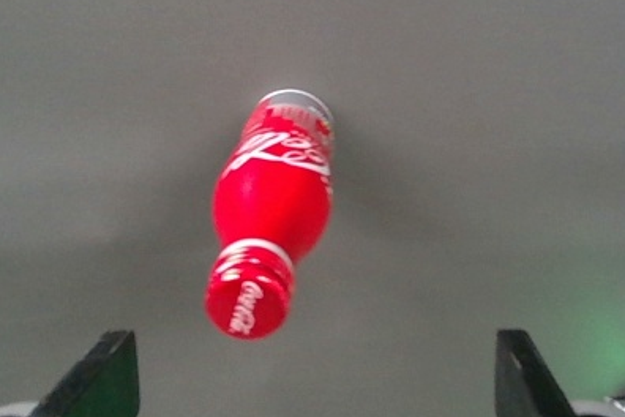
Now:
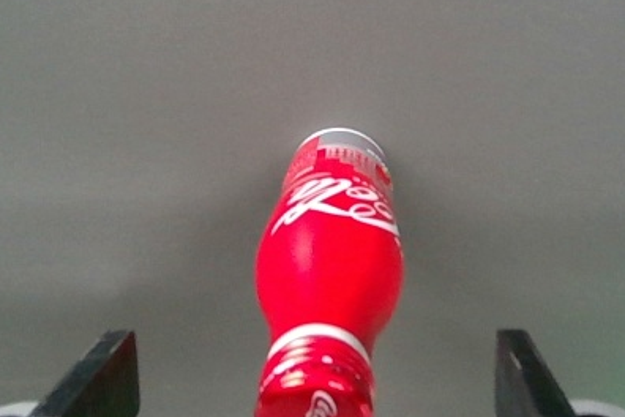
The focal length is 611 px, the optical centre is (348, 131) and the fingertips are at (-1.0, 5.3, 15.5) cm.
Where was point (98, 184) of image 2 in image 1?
[85, 147]
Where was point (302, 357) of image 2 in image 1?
[238, 260]
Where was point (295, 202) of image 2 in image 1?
[242, 152]
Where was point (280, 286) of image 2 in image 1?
[229, 215]
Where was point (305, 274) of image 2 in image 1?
[247, 204]
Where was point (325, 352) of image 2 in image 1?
[255, 256]
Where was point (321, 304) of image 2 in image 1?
[258, 225]
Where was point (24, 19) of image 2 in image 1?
[10, 9]
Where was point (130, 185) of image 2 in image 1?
[112, 147]
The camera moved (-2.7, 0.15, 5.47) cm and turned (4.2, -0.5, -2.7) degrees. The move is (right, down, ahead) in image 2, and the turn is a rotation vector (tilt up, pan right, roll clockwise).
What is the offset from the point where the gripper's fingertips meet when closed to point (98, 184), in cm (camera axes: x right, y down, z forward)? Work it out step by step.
Same point in image 1: (85, 147)
Lens distortion: small
Corrected for the turn = (85, 147) rotated by (-4.2, 0.5, 2.7) degrees = (89, 180)
Parallax in x = 89 - 98 = -9 px, too small to triangulate
Estimated depth ~ 31.9 cm
Right of the camera = (x - centre x) * depth / focal length = (98 - 348) * 31.9 / 611 = -13.1 cm
Down from the camera = (y - centre y) * depth / focal length = (184 - 131) * 31.9 / 611 = 2.8 cm
From the fingertips = (right, down, depth) - fingertips = (-13.1, 2.8, 31.9) - (-1.0, 5.3, 15.5) = (-12.1, -2.5, 16.4) cm
Would the fingertips close on that exact spot? no
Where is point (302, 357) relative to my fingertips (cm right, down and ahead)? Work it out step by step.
Same point in image 1: (238, 260)
Lens distortion: small
Corrected for the turn = (238, 260) rotated by (-4.2, 0.5, 2.7) degrees = (234, 302)
Parallax in x = 234 - 302 = -68 px
Pixels from centre = 234 - 348 = -114 px
Depth = (focal length * move right - pixels from centre * move ahead) / parallax = (611 * (-2.7) - (-114) * 5.47) / (-68) = (-1649.7 - (-623.58)) / (-68) = -1026.12 / (-68) = 15.1 cm
Right of the camera = (x - centre x) * depth / focal length = (302 - 348) * 15.1 / 611 = -1.1 cm
Down from the camera = (y - centre y) * depth / focal length = (357 - 131) * 15.1 / 611 = 5.6 cm
From the fingertips = (right, down, depth) - fingertips = (-1.1, 5.6, 15.1) - (-1.0, 5.3, 15.5) = (-0.1, 0.3, -0.4) cm
Would the fingertips close on that exact spot? yes
